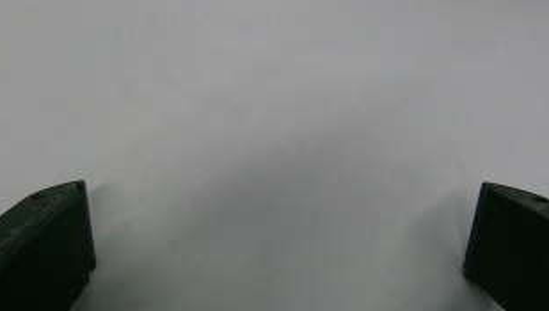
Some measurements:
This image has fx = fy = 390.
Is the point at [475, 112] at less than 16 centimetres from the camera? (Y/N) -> Y.
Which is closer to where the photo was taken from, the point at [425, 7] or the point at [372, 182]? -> The point at [372, 182] is closer to the camera.
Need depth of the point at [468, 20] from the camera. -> Looks like 14.1 centimetres.
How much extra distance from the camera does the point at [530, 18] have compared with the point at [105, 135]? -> 3.2 centimetres more distance.
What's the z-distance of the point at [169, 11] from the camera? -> The depth is 13.6 centimetres.
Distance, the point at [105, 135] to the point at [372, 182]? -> ~7.8 centimetres
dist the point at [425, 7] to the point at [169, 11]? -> It comes to 9.1 centimetres.
